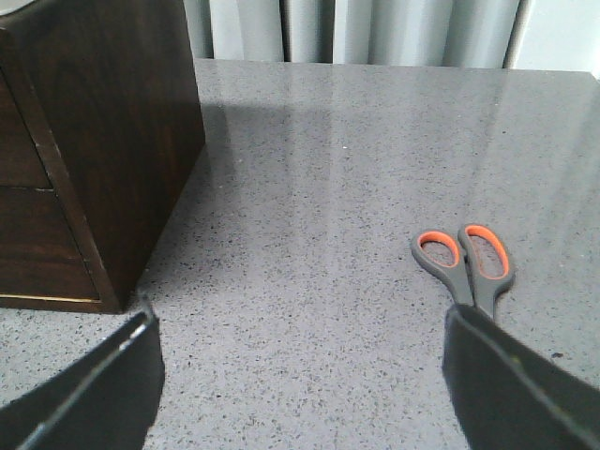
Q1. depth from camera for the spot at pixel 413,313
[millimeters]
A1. 342 mm.

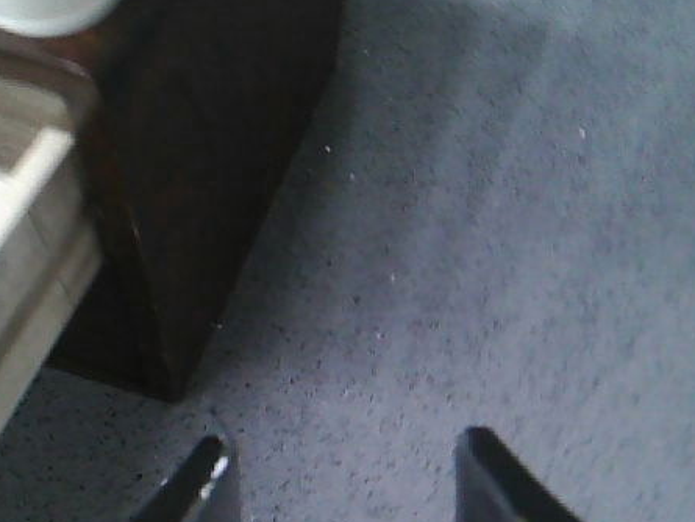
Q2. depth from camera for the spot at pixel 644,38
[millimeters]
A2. 538 mm.

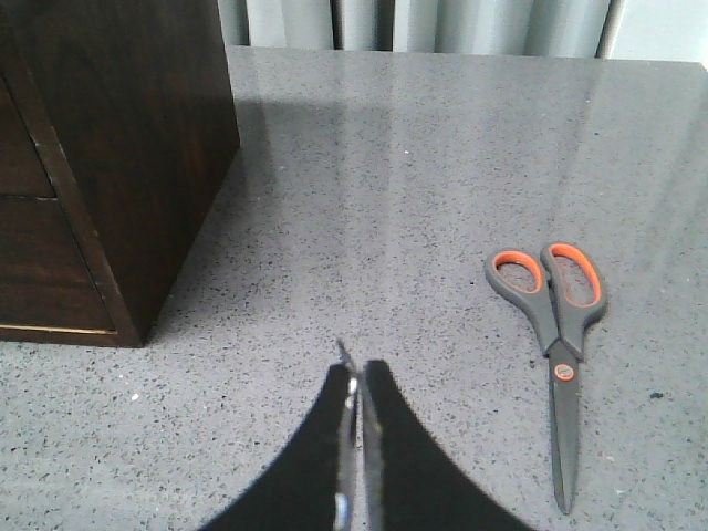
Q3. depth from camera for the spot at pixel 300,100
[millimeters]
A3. 600 mm.

